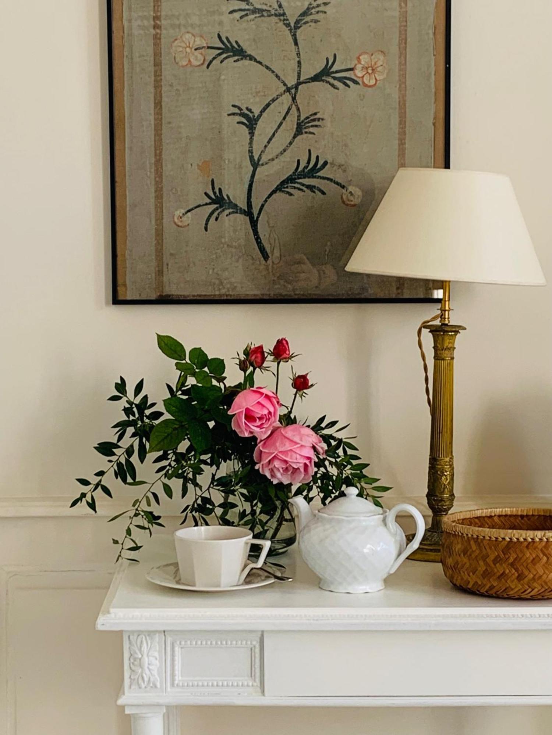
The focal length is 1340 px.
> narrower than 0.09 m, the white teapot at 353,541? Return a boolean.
False
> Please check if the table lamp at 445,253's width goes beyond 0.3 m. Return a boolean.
False
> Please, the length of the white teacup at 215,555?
0.11 m
